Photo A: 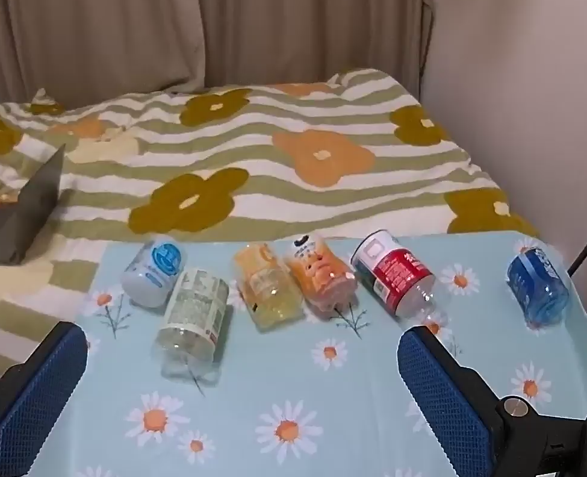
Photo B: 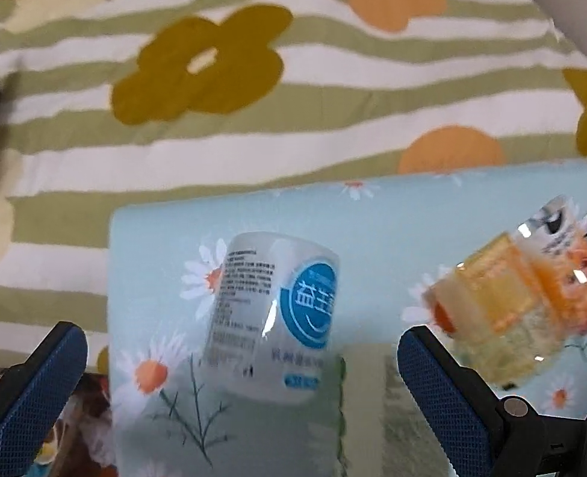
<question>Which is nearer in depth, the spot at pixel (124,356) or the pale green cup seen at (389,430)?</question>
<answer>pale green cup seen at (389,430)</answer>
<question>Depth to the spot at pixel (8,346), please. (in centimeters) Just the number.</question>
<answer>44.9</answer>
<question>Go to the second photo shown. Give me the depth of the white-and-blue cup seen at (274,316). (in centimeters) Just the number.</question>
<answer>15.8</answer>
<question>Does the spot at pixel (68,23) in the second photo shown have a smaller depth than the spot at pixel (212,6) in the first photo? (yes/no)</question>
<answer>yes</answer>
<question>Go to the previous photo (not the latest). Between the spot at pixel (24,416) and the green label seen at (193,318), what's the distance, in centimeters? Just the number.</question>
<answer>29.5</answer>
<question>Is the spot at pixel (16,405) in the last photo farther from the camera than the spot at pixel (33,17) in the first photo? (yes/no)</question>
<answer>no</answer>
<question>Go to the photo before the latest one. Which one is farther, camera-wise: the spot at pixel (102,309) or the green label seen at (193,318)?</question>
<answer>spot at pixel (102,309)</answer>
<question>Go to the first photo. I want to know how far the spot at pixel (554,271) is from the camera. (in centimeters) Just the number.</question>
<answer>40.5</answer>
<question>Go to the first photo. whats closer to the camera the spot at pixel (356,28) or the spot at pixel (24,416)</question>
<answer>spot at pixel (24,416)</answer>
